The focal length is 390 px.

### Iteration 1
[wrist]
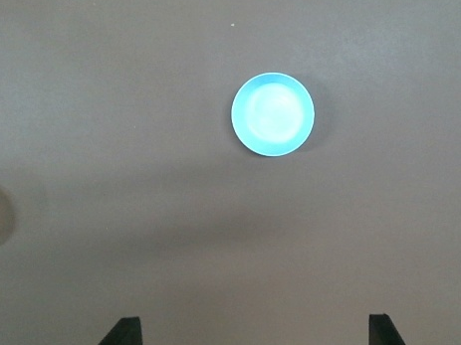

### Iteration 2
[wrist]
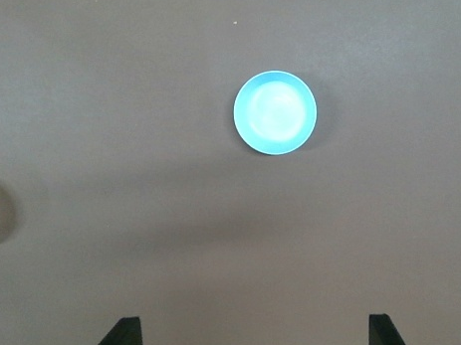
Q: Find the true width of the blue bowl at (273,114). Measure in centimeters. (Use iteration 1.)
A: I'd estimate 12.7 cm.
